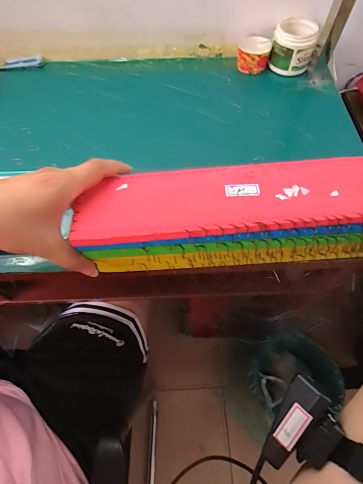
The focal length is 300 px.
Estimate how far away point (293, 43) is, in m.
0.52
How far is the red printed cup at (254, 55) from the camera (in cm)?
56.3
